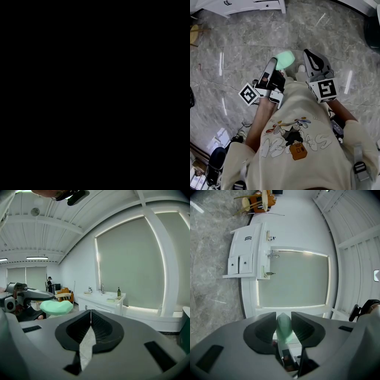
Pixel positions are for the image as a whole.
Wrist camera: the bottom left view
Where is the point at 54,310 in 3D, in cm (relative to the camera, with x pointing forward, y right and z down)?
(10.1, -8.8, 5.8)

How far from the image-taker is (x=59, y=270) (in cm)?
416.6

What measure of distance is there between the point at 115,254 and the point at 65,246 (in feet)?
8.412

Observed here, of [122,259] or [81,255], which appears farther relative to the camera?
[81,255]

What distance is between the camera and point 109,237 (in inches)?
49.98

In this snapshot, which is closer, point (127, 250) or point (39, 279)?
point (127, 250)

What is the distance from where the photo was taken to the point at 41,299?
107 millimetres

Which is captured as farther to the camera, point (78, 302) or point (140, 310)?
point (78, 302)

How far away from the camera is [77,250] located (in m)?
2.060

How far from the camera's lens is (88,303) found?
1133 millimetres

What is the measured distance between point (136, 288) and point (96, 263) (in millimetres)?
1204

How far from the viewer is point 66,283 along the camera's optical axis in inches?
124.85

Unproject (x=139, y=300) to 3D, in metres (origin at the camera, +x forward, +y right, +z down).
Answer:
(1.023, 0.950, 0.340)

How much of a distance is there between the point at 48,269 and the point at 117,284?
16.274ft

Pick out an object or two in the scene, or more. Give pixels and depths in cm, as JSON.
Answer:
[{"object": "soap", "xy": [56, 307], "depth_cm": 10.7}, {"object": "white vanity counter", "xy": [100, 298], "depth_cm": 104.8}, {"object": "bottle", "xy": [118, 291], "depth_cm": 105.5}]

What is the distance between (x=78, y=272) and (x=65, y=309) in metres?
2.184

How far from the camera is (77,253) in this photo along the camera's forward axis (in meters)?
2.118

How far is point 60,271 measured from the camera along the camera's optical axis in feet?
13.379
